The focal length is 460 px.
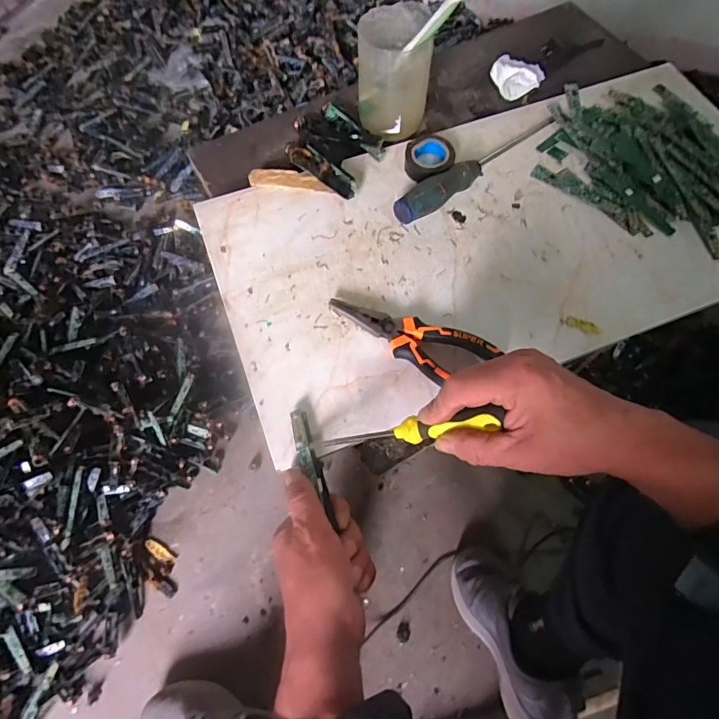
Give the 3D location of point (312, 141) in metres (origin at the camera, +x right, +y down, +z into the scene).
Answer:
(-0.050, -0.234, 0.492)

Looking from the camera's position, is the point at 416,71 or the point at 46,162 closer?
the point at 416,71

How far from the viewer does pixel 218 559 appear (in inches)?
29.56

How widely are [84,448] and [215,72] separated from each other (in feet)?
3.085

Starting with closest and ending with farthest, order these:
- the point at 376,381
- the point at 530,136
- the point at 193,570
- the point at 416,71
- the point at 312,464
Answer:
the point at 312,464 < the point at 376,381 < the point at 416,71 < the point at 530,136 < the point at 193,570

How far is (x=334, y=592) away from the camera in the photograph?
0.950 ft

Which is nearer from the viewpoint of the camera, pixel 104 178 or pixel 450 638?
pixel 450 638

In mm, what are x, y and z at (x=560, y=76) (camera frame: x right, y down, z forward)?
(239, -336, 544)

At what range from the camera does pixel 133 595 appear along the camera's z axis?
70.2 centimetres

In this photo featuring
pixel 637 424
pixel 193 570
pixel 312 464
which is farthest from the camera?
pixel 193 570

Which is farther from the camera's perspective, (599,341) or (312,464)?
(599,341)

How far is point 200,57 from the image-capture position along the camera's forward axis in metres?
1.127

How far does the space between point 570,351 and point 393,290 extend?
17.1 centimetres

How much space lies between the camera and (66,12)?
117.6cm

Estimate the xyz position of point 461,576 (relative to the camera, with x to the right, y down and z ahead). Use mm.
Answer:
(155, 329, 695)

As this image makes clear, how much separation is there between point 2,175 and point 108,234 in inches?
11.56

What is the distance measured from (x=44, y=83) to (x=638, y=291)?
137.7cm

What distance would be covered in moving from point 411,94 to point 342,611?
0.476 m

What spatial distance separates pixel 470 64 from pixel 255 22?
892mm

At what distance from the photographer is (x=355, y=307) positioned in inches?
16.42

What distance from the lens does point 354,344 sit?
413mm

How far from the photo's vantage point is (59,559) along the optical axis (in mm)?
671

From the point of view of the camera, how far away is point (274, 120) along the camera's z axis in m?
0.532
